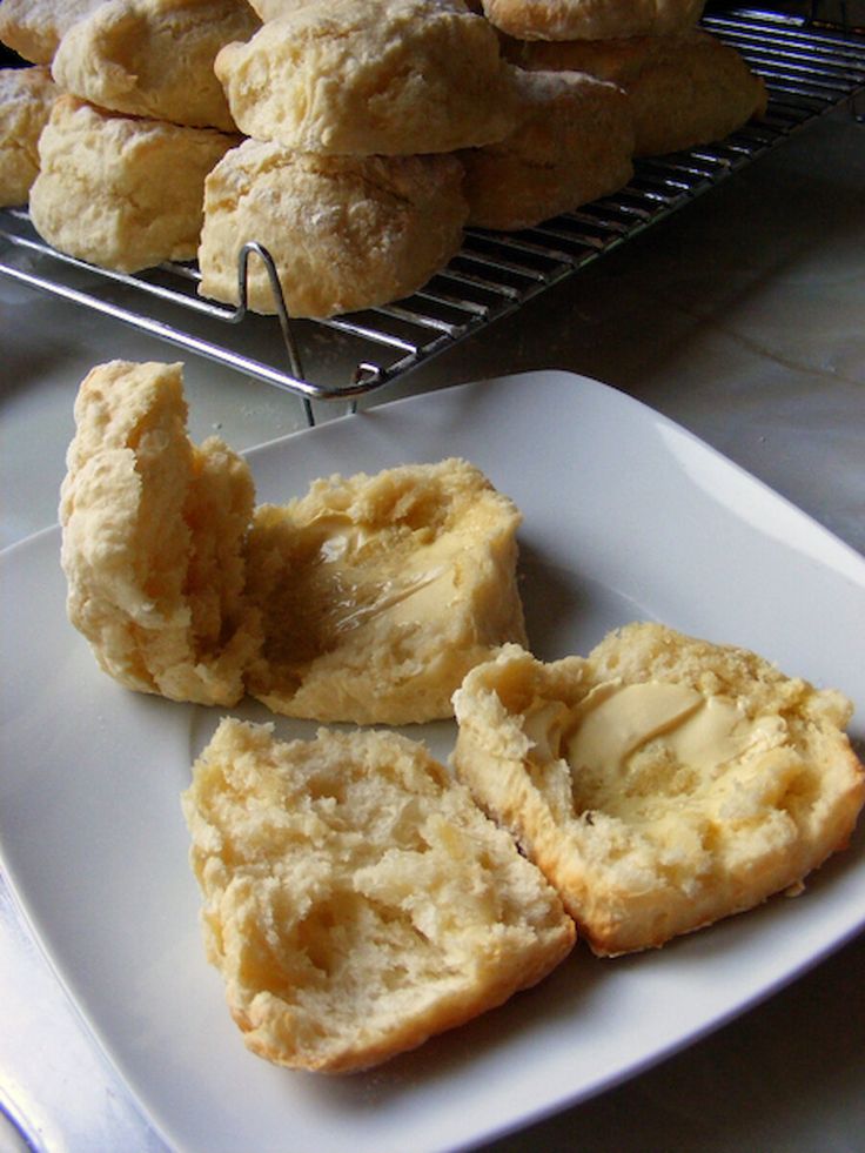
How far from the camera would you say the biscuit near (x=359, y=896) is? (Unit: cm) 32.8 centimeters.
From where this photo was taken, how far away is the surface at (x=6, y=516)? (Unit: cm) 46.8 centimeters.
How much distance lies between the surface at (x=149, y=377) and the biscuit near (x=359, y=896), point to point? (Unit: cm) 11.8 centimeters.
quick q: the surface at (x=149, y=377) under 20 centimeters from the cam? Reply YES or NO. NO.
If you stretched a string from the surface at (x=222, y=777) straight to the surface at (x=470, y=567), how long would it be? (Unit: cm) 7.3 centimeters.
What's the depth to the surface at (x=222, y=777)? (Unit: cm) 35.1 centimeters.
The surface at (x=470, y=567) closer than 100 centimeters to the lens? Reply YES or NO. YES.
